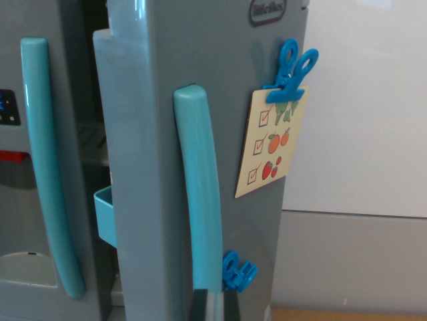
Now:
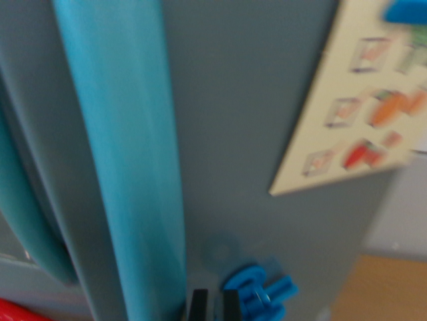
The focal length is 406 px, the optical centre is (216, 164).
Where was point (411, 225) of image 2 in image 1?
[356, 278]
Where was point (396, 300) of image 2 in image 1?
out of view
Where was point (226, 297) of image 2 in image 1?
on the gripper
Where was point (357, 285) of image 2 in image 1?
out of view
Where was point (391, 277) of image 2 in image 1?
out of view
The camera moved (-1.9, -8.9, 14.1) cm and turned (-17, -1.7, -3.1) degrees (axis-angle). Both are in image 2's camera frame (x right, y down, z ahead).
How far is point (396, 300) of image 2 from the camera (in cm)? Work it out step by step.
Same point in image 1: out of view, so can't triangulate
Depth ≈ 53.8 cm
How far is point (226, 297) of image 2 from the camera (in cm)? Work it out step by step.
Same point in image 1: it moves with the camera, so can't triangulate
Depth ≈ 13.9 cm
